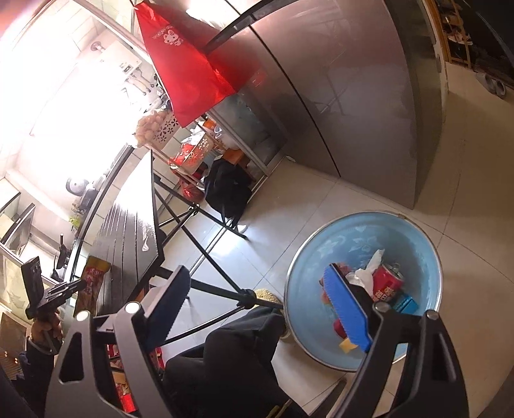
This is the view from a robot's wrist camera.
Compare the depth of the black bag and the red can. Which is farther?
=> It's the black bag.
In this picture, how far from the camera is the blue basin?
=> 32.7 cm.
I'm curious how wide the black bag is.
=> Around 30.5 cm across.
